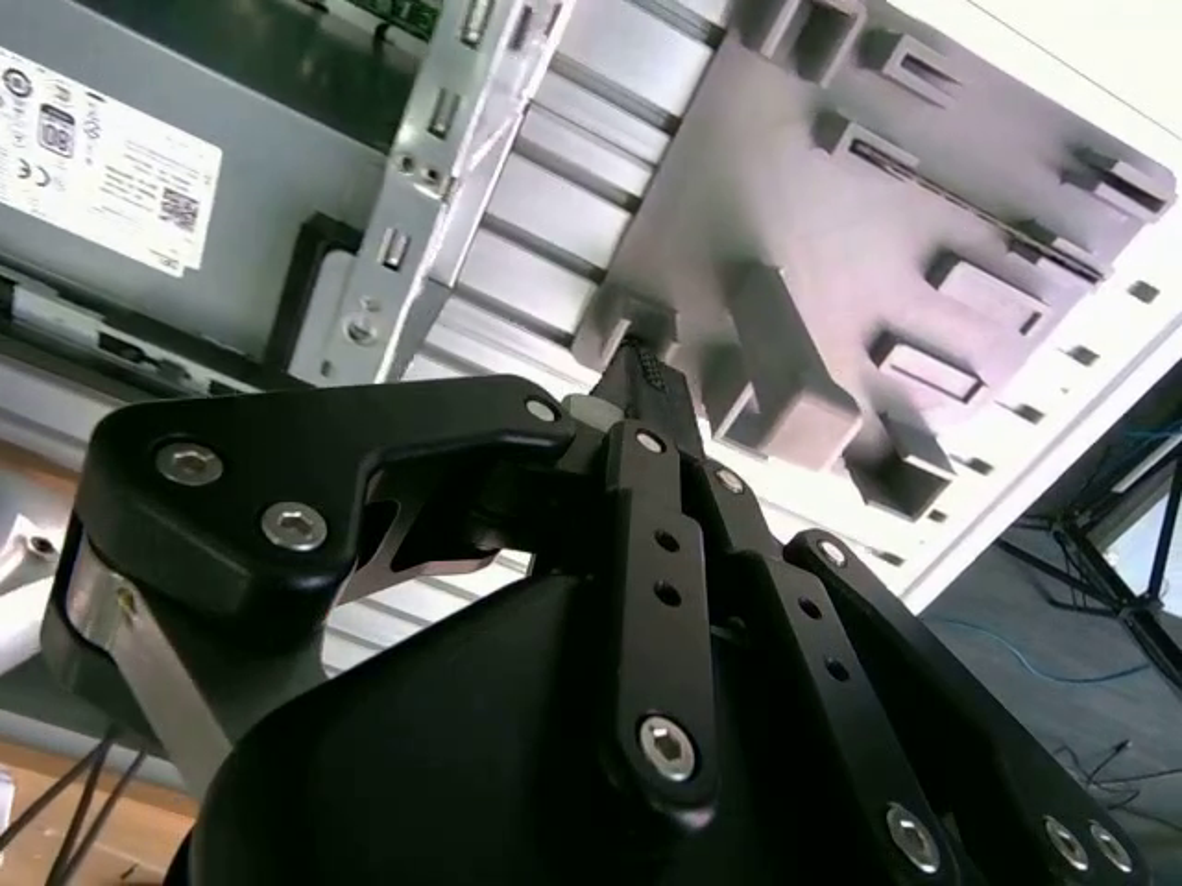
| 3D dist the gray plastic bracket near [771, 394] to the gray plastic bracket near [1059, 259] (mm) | 170 |
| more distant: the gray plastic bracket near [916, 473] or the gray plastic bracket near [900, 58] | gray plastic bracket near [916, 473] |
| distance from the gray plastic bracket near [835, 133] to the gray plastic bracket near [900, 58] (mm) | 37 |
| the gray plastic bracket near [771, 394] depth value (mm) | 268 |
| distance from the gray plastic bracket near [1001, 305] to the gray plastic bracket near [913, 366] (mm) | 49 |
